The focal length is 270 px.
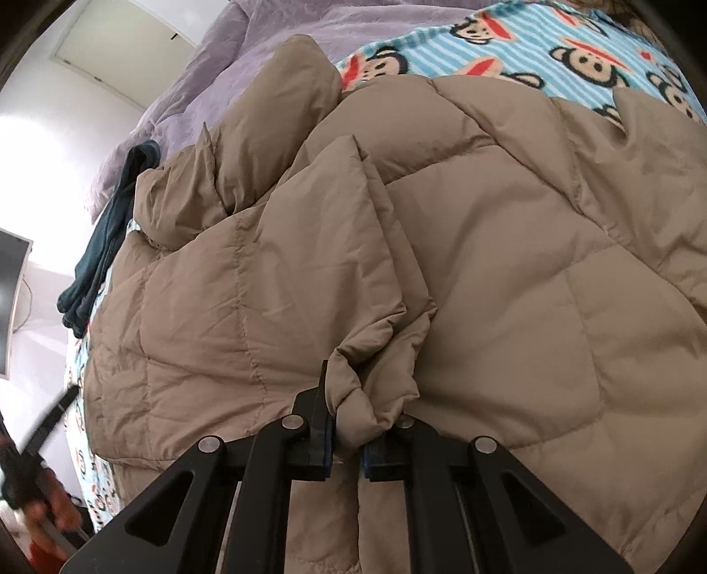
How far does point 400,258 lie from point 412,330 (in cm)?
2.5

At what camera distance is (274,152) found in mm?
137

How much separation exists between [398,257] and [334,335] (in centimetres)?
3.5

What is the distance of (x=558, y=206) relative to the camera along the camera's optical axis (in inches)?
2.69

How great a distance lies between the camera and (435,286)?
0.297ft

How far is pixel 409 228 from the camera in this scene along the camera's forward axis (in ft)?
0.324

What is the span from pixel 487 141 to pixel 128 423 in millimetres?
272

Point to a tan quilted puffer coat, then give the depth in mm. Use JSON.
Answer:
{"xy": [508, 274], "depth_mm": 75}

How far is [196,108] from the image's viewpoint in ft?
1.144

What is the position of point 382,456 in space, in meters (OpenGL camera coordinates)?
(0.010, -0.045, -0.069)

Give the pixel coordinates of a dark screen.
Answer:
(9, 300)

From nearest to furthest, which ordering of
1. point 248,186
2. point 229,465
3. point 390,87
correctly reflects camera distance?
point 229,465, point 390,87, point 248,186

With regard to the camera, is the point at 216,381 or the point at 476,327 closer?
the point at 476,327

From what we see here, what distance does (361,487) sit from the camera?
0.085m

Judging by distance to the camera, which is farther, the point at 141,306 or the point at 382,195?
the point at 141,306

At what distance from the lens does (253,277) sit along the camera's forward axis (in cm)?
12.8

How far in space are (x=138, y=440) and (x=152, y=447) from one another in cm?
2.3

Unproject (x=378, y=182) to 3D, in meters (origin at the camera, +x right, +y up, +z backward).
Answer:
(0.012, 0.046, -0.100)

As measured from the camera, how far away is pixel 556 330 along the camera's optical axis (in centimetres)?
6.2
